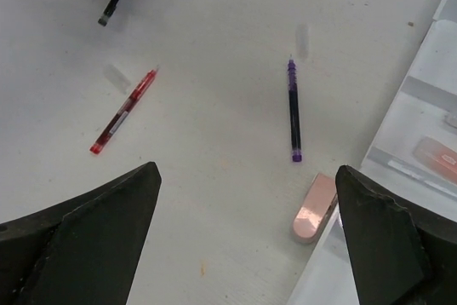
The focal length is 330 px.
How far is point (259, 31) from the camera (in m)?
0.40
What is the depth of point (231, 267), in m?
0.32
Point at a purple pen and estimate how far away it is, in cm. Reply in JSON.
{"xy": [291, 69], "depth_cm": 36.9}
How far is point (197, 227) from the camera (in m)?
0.33
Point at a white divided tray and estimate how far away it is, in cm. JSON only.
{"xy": [441, 83], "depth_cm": 34.3}
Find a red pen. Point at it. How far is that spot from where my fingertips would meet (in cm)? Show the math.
Where the fingertips would meet: pixel (246, 173), depth ≈ 14.9 cm
Red pen: pixel (147, 80), depth ≈ 39.0 cm
Forward = object depth - fingertip depth = 39.0 - 14.9 = 24.1 cm
Right of the fingertips ≈ -12.6 cm
Down from the fingertips ≈ -8.2 cm
Distance = √(forward² + right² + down²) = √(24.1² + (-12.6)² + (-8.2)²) = 28.4 cm
